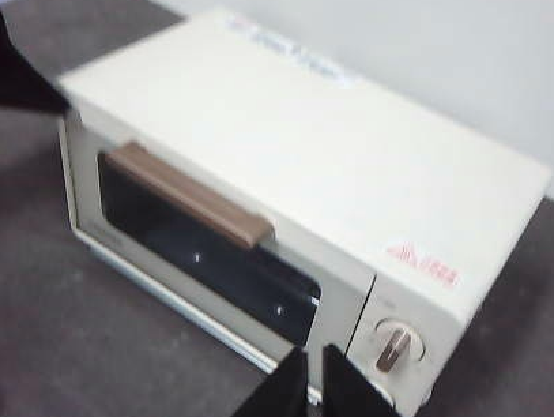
Estimate the distance between the camera and the point at (x=350, y=330).
17 inches
camera distance: the point at (x=451, y=181) less than the point at (x=49, y=75)? True or false?
True
Which is farther from the spot the photo was taken from, the point at (x=340, y=72) or the point at (x=264, y=156)?
The point at (x=340, y=72)
From the camera's point of view, is the point at (x=161, y=387) or the point at (x=199, y=209) farther away?
The point at (x=161, y=387)
Any idea how far the point at (x=161, y=387) is from the point at (x=451, y=181)?
12 inches
Not the pixel distance, the real one: how far is the point at (x=199, y=209) from the point at (x=340, y=72)?
9 inches
